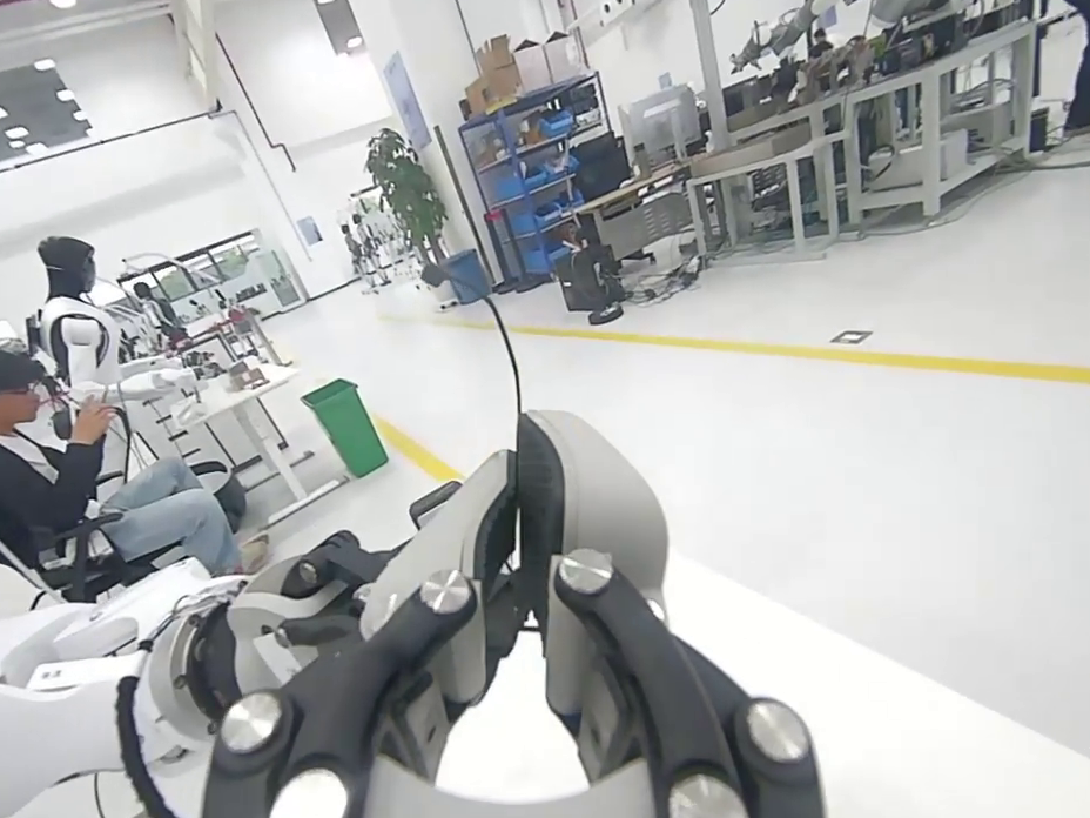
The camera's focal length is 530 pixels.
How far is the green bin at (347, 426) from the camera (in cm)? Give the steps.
True span ≈ 50.3 cm
Opposite edges: (324, 384), (378, 468)
Span in the image = √((378 − 324)² + (468 − 384)²) = 100 px
Depth = focal length × true span ÷ span in the image = 530 × 50.3 ÷ 100 = 266.6 cm
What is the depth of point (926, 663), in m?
1.027
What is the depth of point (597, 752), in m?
0.083
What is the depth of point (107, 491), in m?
2.210
